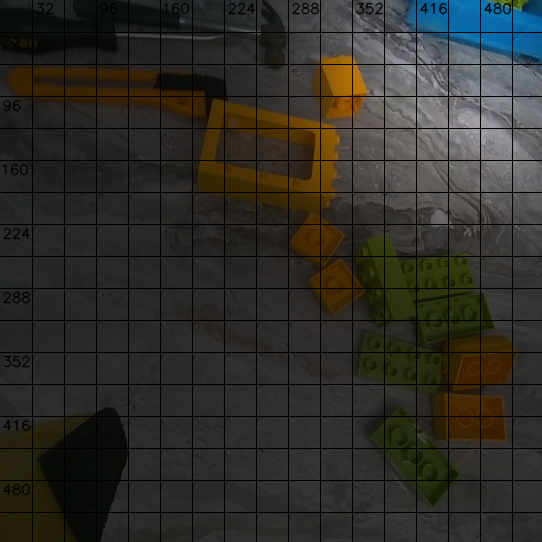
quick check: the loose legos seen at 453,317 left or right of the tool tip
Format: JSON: {"value": "right"}
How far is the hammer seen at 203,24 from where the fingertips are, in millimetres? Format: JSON {"value_mm": 391}
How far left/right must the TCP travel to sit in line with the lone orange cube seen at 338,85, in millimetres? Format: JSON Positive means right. {"right_mm": 2}
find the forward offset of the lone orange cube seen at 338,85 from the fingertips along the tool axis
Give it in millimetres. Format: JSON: {"value_mm": 328}
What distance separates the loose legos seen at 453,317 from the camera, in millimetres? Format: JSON {"value_mm": 352}
